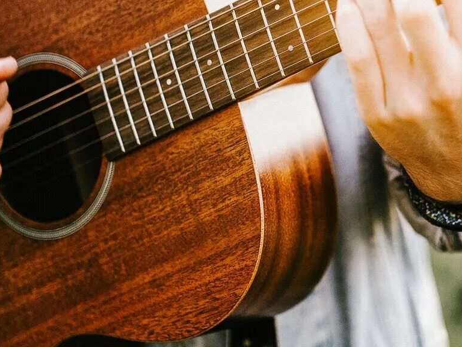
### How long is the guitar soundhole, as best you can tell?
11.7 cm, roughly.

